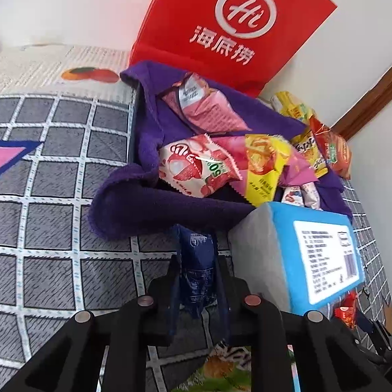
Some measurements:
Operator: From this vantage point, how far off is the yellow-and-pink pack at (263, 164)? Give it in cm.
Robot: Approximately 18 centimeters.
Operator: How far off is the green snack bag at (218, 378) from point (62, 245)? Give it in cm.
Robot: approx 13 centimeters
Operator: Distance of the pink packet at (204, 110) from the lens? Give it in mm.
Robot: I'd say 199 millimeters.
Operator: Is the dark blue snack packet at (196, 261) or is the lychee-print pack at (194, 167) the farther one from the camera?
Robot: The lychee-print pack is the farther one.
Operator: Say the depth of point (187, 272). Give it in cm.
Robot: About 10 centimeters from the camera.
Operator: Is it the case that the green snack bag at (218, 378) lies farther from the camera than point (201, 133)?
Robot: no
